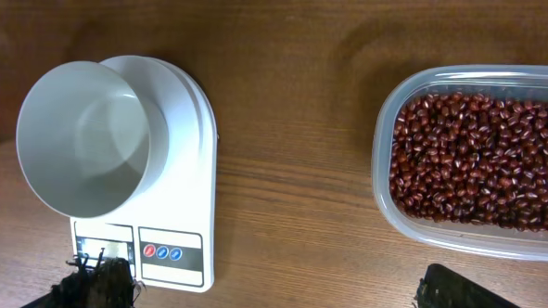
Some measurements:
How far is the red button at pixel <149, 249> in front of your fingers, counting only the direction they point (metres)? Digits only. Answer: 0.162
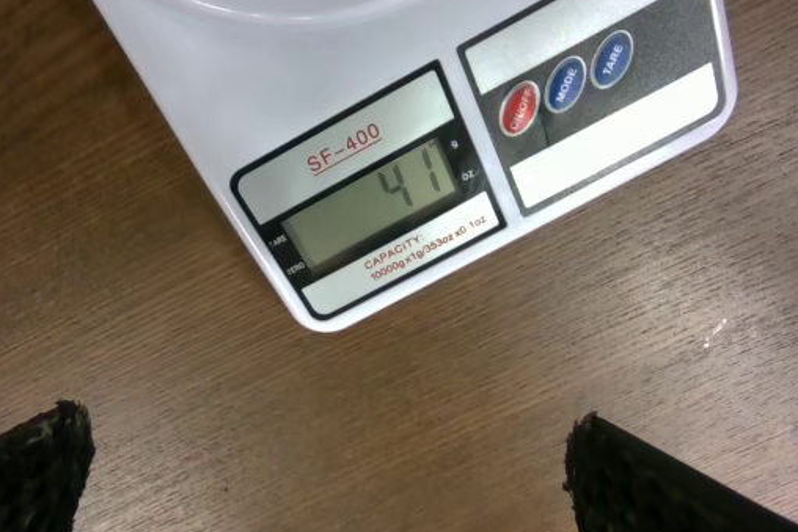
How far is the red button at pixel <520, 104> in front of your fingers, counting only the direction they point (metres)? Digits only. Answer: 0.082
